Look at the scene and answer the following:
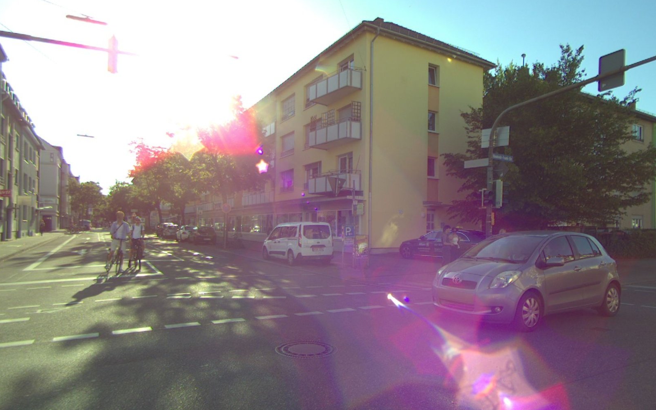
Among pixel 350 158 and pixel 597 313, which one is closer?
pixel 597 313

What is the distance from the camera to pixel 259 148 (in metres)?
26.4

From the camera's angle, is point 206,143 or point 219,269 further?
point 206,143

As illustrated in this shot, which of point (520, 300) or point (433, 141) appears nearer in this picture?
point (520, 300)

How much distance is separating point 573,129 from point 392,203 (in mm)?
9459

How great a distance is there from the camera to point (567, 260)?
21.6 feet

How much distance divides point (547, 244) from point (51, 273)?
12.7 m

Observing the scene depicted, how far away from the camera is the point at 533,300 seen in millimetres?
6143

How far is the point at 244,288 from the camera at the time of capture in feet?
30.4

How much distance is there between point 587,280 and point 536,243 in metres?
1.23

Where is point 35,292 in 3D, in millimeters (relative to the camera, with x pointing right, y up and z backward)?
(-6285, -1816, -8658)

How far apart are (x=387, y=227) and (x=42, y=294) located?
1750cm

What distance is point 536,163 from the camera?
21.1 meters

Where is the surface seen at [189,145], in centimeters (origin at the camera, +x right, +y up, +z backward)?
(-863, 355, -2539)

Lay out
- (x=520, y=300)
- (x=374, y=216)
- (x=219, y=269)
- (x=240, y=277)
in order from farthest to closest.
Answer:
(x=374, y=216) > (x=219, y=269) > (x=240, y=277) > (x=520, y=300)

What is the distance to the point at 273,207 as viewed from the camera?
3353cm

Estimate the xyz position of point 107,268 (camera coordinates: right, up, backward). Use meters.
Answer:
(-6.95, -1.93, -12.68)

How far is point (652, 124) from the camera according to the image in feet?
130

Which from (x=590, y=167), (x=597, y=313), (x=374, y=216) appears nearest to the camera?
(x=597, y=313)

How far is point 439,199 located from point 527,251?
17.6 m

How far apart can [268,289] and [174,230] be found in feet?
122

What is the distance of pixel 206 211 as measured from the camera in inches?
2121

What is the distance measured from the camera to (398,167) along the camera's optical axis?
23.5 metres
